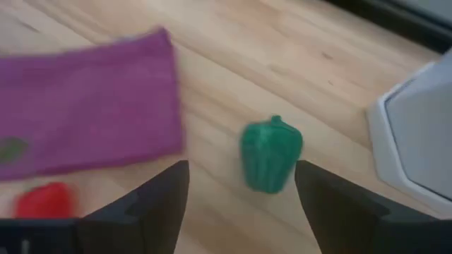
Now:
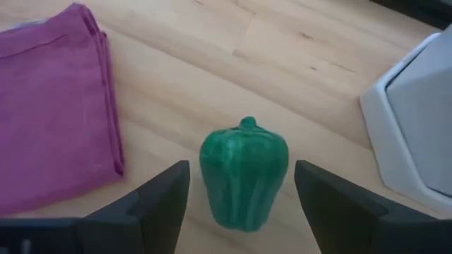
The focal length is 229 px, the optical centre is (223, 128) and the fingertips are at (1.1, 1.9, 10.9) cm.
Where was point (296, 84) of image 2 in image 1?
[316, 94]
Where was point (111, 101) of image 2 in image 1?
[177, 95]
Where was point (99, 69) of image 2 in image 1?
[171, 73]
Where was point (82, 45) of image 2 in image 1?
[162, 56]
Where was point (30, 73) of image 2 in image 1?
[124, 73]
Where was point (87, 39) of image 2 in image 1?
[166, 53]
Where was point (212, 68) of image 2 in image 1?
[251, 77]
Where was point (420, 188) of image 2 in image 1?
[404, 181]
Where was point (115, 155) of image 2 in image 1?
[179, 133]
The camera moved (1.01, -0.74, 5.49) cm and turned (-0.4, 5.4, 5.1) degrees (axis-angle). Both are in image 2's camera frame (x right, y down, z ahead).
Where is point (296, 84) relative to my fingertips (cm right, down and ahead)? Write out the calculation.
Same point in image 1: (316, 94)
Lens distortion: small
With the camera's turn undone = (316, 94) rotated by (0.4, -5.4, -5.1) degrees = (289, 87)
Parallax in x = 289 - 296 = -7 px, too small to triangulate
Depth by eye ~ 17.1 cm
Right of the camera = (x - centre x) * depth / focal length = (296 - 223) * 17.1 / 229 = 5.5 cm
Down from the camera = (y - centre y) * depth / focal length = (84 - 128) * 17.1 / 229 = -3.3 cm
Offset = (right, down, depth) - fingertips = (5.5, -3.3, 17.1) - (1.1, 1.9, 10.9) = (4.4, -5.2, 6.2) cm
Would closing now pinch that exact spot? no
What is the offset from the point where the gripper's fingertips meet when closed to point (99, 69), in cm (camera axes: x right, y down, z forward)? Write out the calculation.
Same point in image 1: (171, 73)
Lens distortion: small
With the camera's turn undone = (171, 73) rotated by (0.4, -5.4, -5.1) degrees = (143, 76)
Parallax in x = 143 - 99 = 44 px
Pixels from centre = 143 - 223 = -80 px
Depth = (focal length * move right - pixels from centre * move ahead) / parallax = (229 * 1.01 - (-80) * 5.49) / 44 = (231.29 - (-439.2)) / 44 = 670.49 / 44 = 15.2 cm
Right of the camera ~ -8.4 cm
Down from the camera ~ -3.9 cm
Offset = (right, down, depth) - fingertips = (-8.4, -3.9, 15.2) - (1.1, 1.9, 10.9) = (-9.5, -5.8, 4.3) cm
Would closing now pinch that exact spot? no
